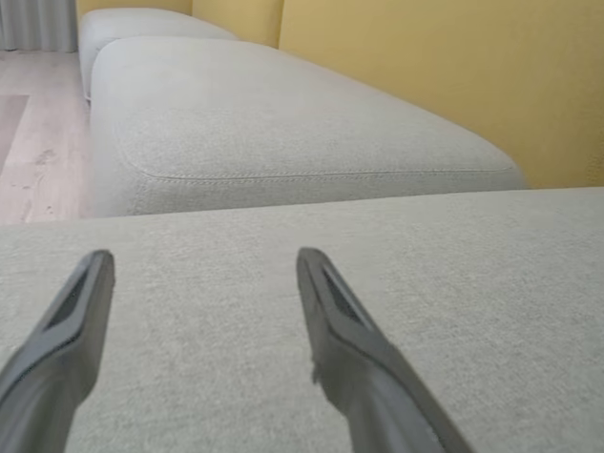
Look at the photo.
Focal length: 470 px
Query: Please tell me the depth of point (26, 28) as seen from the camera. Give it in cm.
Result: 288.7 centimeters.
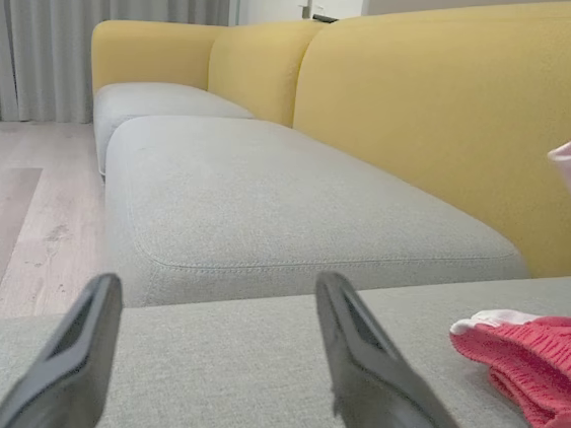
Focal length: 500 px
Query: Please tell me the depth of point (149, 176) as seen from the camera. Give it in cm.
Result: 84.2 centimeters.
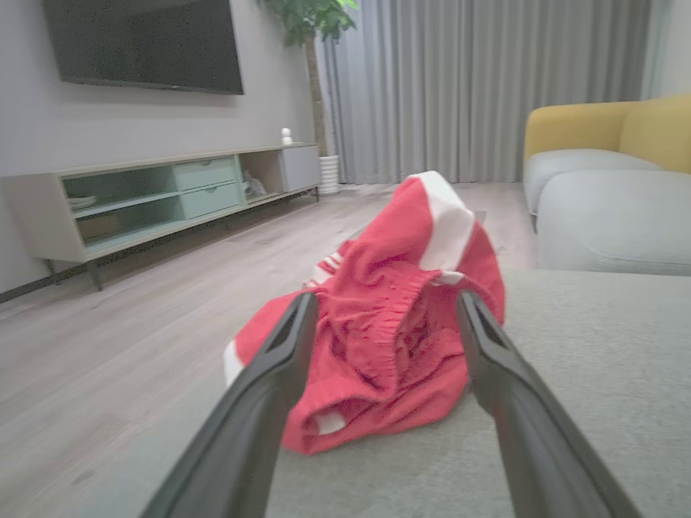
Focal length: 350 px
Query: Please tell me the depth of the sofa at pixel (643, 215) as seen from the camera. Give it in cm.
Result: 68.6 centimeters.
